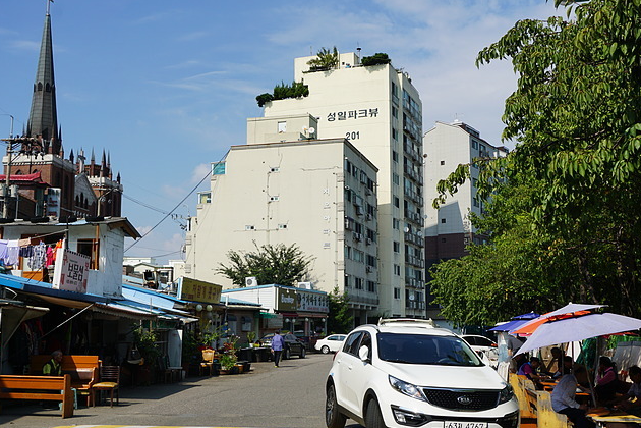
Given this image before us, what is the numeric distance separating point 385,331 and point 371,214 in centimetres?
6867

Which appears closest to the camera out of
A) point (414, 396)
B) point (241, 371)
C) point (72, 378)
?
point (414, 396)

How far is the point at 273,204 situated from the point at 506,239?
4145 cm

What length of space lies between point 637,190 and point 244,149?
59.9 meters

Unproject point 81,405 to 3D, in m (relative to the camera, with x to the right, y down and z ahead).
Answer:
(-5.67, 4.53, 16.63)

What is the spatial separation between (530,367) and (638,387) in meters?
7.38

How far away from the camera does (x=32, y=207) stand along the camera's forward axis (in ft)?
260

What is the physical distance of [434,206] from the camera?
1181 centimetres

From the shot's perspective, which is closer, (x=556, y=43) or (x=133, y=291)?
(x=556, y=43)

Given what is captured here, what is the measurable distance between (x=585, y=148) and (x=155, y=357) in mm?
17872

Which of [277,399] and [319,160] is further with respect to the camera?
[319,160]

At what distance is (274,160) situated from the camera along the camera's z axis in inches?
2814

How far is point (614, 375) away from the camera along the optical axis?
12.6 meters

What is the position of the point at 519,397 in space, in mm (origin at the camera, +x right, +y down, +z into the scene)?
(3670, 3392, 13126)

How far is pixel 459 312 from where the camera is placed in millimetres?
45155

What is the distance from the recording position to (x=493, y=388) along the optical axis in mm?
9243

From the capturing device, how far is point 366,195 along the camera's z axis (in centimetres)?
7803

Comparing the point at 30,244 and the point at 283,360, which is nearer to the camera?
the point at 30,244

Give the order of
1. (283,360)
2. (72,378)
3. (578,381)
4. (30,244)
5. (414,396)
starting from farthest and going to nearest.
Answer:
1. (283,360)
2. (30,244)
3. (72,378)
4. (578,381)
5. (414,396)

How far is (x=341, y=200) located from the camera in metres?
69.1

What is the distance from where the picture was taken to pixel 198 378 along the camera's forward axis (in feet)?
89.8

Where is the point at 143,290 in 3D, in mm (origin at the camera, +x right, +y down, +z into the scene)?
(-8012, 3486, 31924)

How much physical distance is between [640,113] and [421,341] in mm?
4706
